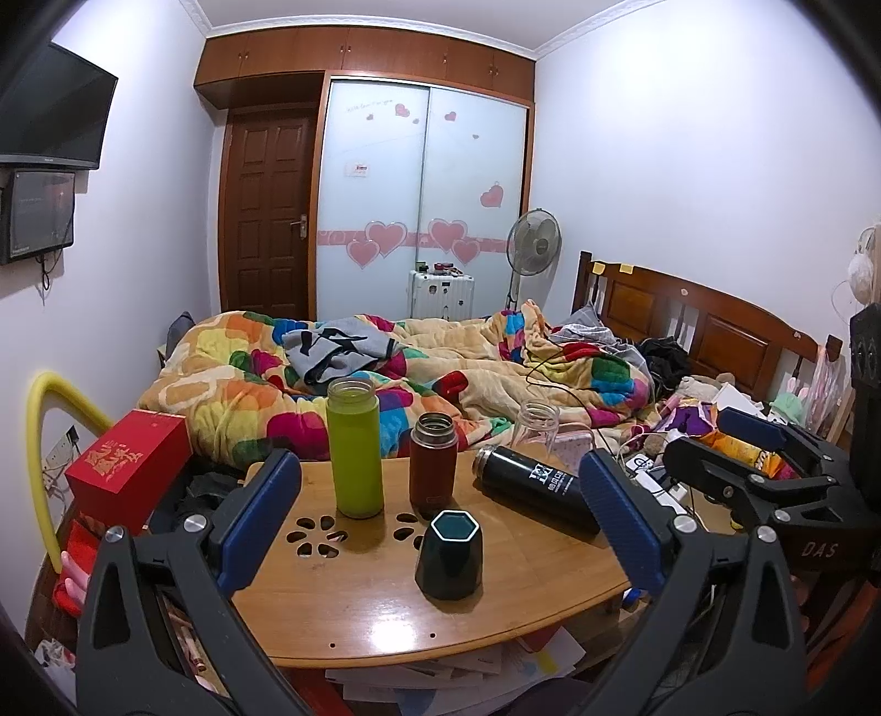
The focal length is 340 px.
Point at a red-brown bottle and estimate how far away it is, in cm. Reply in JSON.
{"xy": [433, 461], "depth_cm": 40.2}
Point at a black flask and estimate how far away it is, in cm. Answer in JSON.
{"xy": [531, 487], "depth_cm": 42.2}
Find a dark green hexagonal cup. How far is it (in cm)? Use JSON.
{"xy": [450, 553], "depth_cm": 27.9}
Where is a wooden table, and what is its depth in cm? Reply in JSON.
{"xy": [358, 611], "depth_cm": 26.9}
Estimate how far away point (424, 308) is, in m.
2.019
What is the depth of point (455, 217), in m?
2.309
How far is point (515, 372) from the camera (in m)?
1.075
